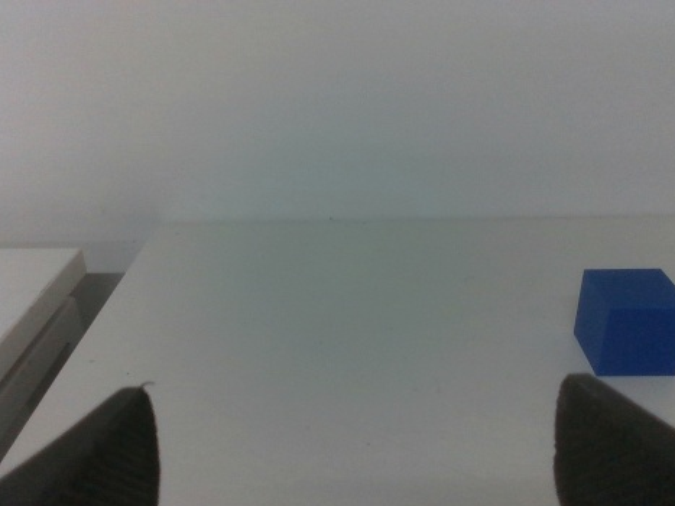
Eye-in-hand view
Measured from the fingertips, the blue cube is 0.321 m away.
